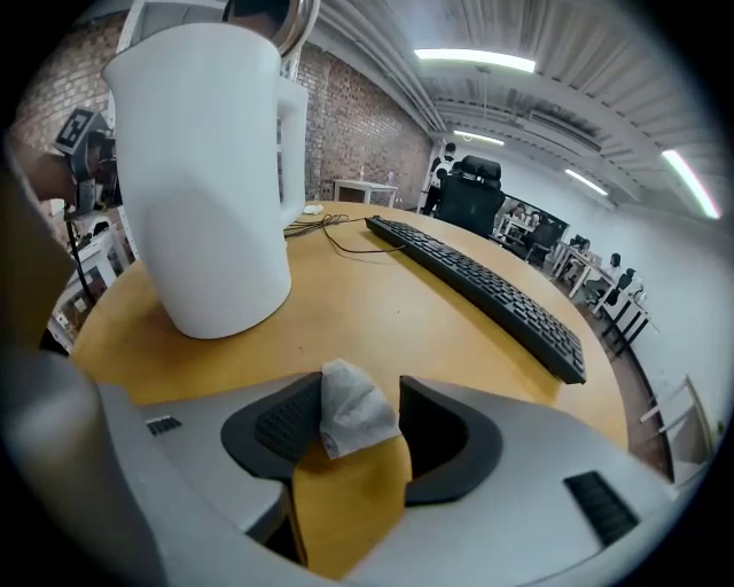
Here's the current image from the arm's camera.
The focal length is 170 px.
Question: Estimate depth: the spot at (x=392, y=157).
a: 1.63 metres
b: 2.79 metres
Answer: b

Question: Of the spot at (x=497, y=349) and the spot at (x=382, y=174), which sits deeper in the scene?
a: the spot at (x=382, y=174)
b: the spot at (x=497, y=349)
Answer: a

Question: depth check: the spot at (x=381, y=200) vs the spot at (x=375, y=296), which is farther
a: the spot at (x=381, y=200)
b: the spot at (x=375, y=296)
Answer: a

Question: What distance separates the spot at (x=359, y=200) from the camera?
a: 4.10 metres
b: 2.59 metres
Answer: b

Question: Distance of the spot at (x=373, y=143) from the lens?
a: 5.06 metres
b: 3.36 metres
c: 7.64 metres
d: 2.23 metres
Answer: d

